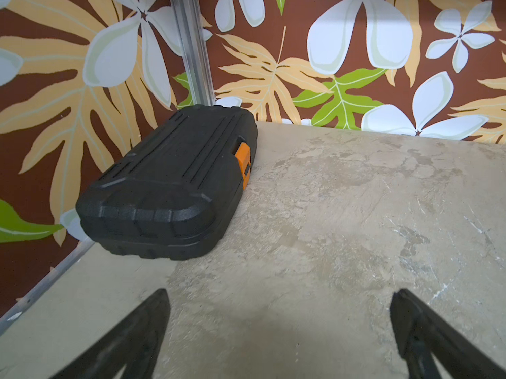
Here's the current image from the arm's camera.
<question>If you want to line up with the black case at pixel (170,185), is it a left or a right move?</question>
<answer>left</answer>
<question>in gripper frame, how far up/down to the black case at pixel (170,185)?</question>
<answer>down by 2.4 centimetres</answer>
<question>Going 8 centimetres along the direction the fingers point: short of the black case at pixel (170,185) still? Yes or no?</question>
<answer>yes</answer>
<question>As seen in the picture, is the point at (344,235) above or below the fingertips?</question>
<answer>above</answer>
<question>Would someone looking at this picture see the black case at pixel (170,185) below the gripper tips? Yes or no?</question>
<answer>no</answer>
